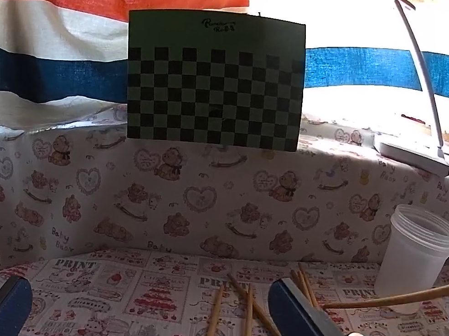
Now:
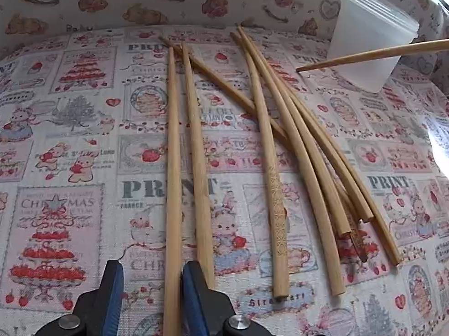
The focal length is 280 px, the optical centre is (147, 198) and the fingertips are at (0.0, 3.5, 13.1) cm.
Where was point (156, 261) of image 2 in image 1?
out of view
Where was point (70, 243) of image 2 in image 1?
out of view
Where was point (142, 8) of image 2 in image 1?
[218, 241]
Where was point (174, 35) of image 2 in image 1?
[241, 272]
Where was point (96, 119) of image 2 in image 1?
out of view
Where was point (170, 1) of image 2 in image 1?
[243, 237]
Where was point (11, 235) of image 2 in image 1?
out of view
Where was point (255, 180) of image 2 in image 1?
out of view
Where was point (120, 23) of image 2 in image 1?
[196, 252]
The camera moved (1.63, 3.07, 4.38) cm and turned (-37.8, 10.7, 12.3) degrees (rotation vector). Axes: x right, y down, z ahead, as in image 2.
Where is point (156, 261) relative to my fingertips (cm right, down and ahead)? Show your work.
In image 1: out of view, so can't triangulate
Depth ≈ 13.5 cm
Right of the camera = (x - centre x) * depth / focal length = (156 - 147) * 13.5 / 280 = 0.4 cm
Down from the camera = (y - centre y) * depth / focal length = (261 - 198) * 13.5 / 280 = 3.0 cm
Offset = (right, down, depth) - fingertips = (0.4, 3.0, 13.5) - (0.0, 3.5, 13.1) = (0.4, -0.5, 0.4) cm
Between the fingers? maybe
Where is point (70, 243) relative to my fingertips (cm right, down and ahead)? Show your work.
In image 1: out of view, so can't triangulate
Depth ≈ 14.0 cm
Right of the camera ≈ -4.0 cm
Down from the camera ≈ 2.4 cm
Offset = (right, down, depth) - fingertips = (-4.0, 2.4, 14.0) - (0.0, 3.5, 13.1) = (-4.0, -1.1, 0.9) cm
Between the fingers? maybe
